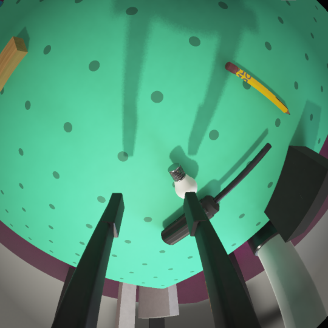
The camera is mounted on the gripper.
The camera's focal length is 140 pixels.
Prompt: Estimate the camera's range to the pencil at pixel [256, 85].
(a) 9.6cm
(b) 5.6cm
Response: a

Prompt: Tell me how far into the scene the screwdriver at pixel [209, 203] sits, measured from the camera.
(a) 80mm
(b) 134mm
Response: b

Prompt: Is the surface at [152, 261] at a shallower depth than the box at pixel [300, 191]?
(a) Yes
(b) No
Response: b

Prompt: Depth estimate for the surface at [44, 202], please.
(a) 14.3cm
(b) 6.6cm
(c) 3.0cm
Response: a

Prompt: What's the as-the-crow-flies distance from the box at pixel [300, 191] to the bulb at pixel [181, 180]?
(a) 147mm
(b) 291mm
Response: a

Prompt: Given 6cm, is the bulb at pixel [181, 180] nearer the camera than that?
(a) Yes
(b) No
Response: b

